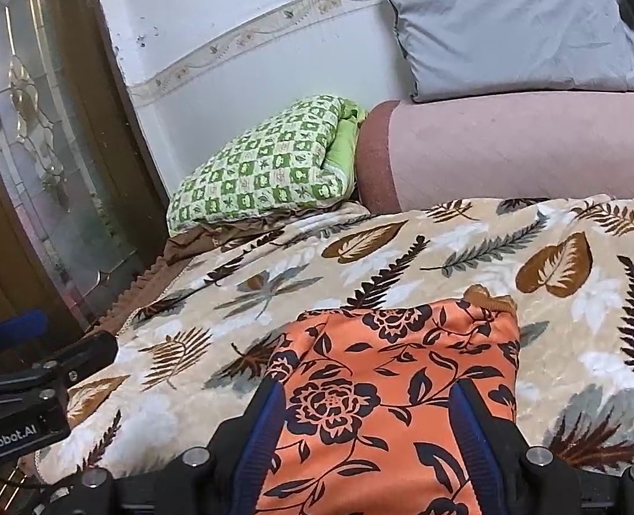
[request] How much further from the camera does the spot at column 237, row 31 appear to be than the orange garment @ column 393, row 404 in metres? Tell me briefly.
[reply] About 0.745 meters.
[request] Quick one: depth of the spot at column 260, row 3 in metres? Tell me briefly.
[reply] It's about 0.946 meters away.
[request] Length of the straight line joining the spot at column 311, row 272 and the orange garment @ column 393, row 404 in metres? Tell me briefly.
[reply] Around 0.374 meters.
